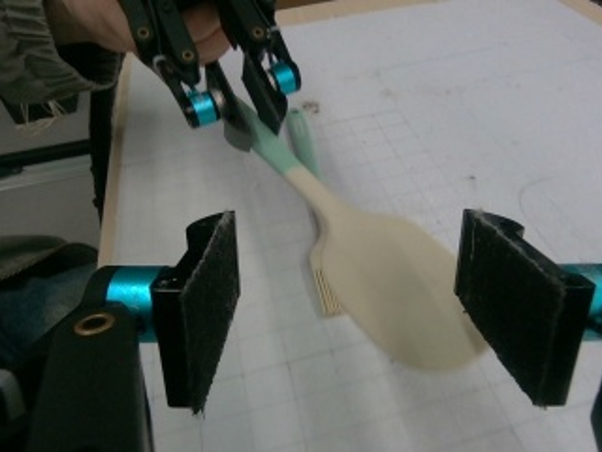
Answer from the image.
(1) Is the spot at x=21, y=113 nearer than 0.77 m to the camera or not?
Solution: no
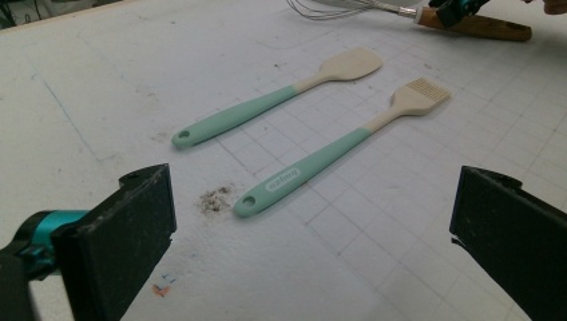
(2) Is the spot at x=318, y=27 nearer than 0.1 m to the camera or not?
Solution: no
